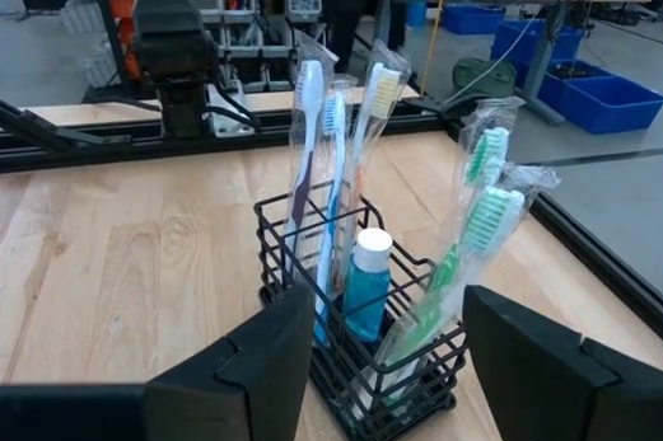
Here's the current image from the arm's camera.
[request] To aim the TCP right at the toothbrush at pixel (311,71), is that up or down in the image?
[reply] Up
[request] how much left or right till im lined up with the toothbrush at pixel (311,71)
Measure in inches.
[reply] 1.3 inches to the left
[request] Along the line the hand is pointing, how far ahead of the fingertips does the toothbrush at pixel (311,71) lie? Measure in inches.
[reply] 6.5 inches
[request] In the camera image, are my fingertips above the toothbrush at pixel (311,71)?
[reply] No
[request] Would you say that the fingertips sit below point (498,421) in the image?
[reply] No
